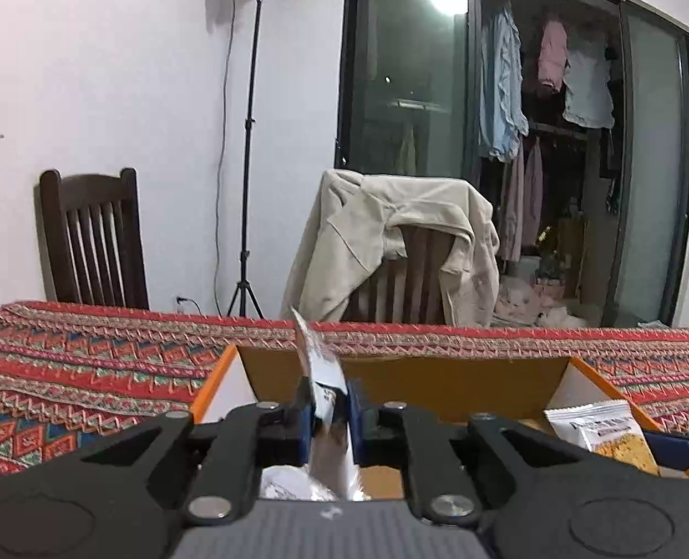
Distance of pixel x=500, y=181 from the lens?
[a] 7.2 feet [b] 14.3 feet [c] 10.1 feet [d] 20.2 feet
c
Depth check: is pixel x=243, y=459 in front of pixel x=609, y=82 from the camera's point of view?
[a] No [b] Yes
b
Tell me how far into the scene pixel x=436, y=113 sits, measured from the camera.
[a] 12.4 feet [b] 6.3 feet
b
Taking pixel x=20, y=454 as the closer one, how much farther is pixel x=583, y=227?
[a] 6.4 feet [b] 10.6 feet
b
